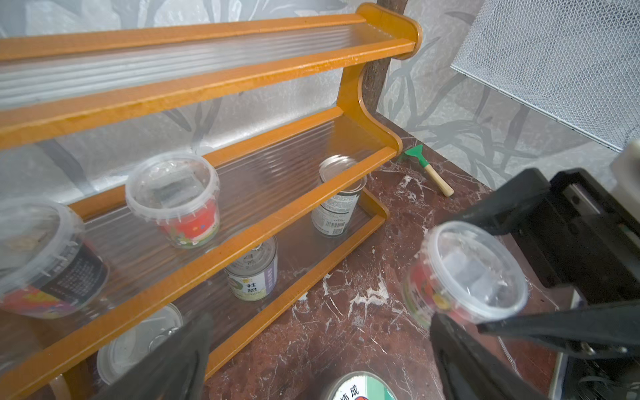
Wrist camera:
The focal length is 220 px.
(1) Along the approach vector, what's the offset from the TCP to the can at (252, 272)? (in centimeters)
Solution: 14.5
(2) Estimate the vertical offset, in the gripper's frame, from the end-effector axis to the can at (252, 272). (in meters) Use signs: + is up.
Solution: -0.112
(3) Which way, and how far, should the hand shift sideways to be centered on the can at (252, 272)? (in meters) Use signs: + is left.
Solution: +0.082
